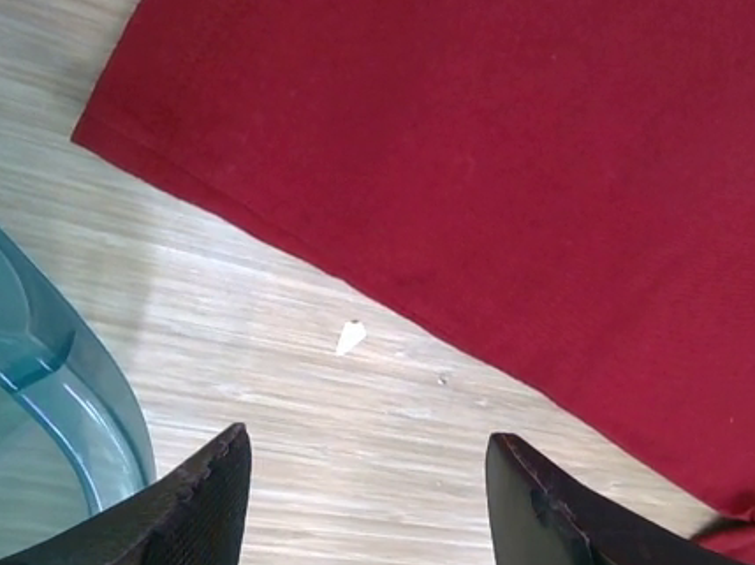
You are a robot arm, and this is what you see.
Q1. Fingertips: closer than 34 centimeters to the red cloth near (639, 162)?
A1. Yes

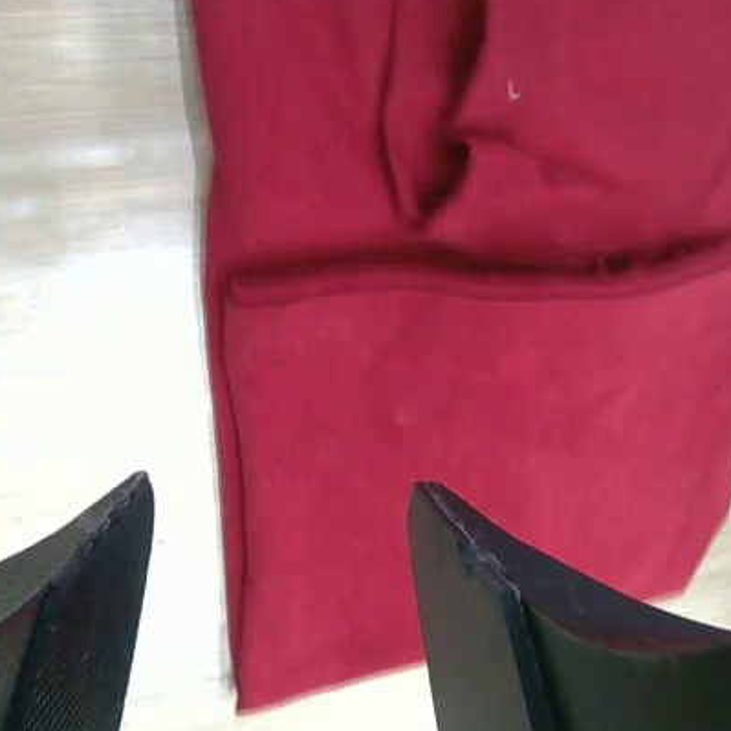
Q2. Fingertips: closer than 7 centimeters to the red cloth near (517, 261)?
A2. No

